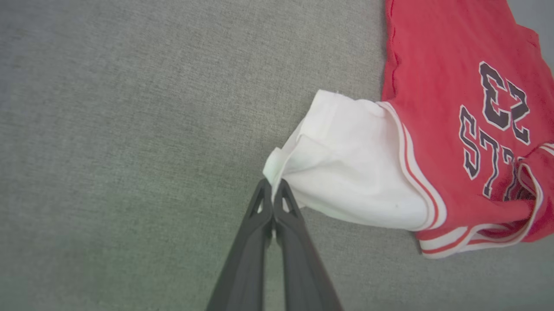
Operator: Tell me how far it is between point column 150, row 107 and point column 95, row 239.
[1] 8.0 centimeters
[2] 13.5 centimeters
Robot: 1
Operator: Tell me how far it is between point column 265, row 204 and point column 95, row 182.
[1] 14.7 centimeters
[2] 7.0 centimeters
[3] 4.8 centimeters
[4] 10.2 centimeters
Robot: 4
Operator: Tell me how far it is between point column 410, row 271 and point column 465, row 96.
[1] 17.2 centimeters
[2] 9.0 centimeters
Robot: 1
Operator: For this image, is point column 95, row 182 less than 6.8 centimeters away from the camera?
[1] No
[2] Yes
Robot: 1
